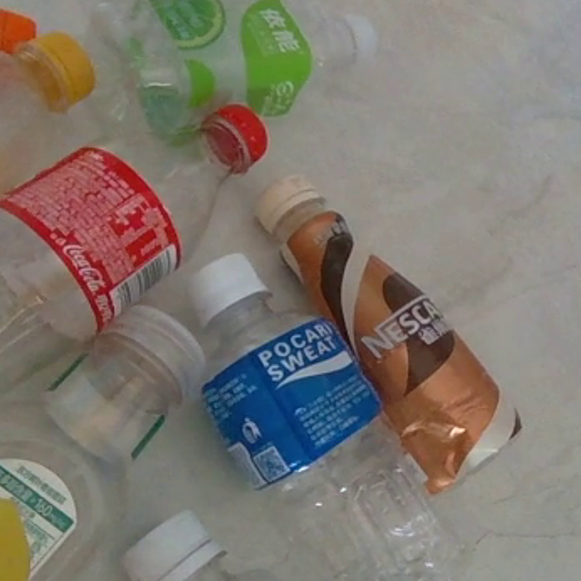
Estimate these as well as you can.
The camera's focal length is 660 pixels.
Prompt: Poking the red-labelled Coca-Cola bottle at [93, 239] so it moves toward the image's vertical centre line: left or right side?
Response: Left

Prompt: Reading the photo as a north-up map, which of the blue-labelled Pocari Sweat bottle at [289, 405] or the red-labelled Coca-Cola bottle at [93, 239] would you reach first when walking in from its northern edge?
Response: The red-labelled Coca-Cola bottle

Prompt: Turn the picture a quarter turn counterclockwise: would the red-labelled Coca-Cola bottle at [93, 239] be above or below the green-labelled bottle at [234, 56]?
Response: Below

